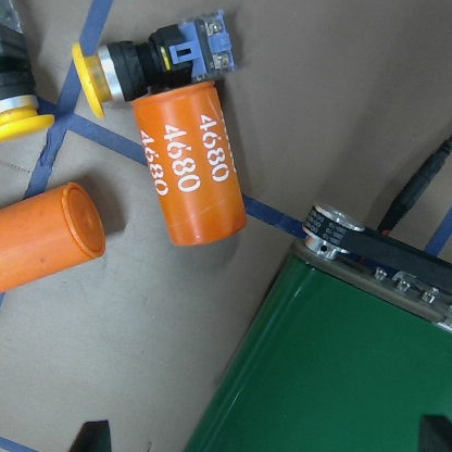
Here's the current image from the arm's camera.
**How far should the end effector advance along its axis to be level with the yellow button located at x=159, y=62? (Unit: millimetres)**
108mm

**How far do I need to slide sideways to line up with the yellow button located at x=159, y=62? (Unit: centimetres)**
left 4.4cm

